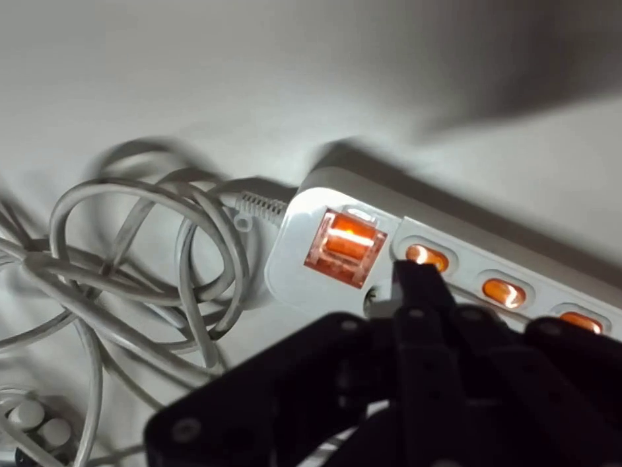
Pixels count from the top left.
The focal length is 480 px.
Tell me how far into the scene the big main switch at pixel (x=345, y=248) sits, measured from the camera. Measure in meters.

In camera coordinates, the big main switch at pixel (x=345, y=248) has a depth of 0.241 m.

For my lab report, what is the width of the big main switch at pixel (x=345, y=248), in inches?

A grasp on the big main switch at pixel (x=345, y=248) requires a jaw opening of about 1.3 in.

